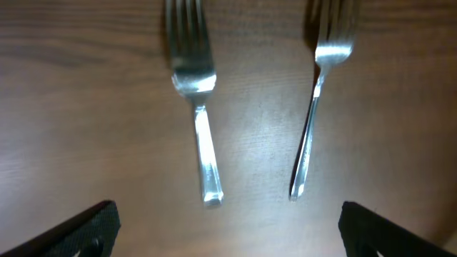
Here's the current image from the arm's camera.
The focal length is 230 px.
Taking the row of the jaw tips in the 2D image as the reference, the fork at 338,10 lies above it.
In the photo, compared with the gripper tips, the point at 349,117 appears higher.
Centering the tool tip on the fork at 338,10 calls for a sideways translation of 7.3 cm right.
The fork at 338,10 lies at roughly 15.0 cm from the camera.
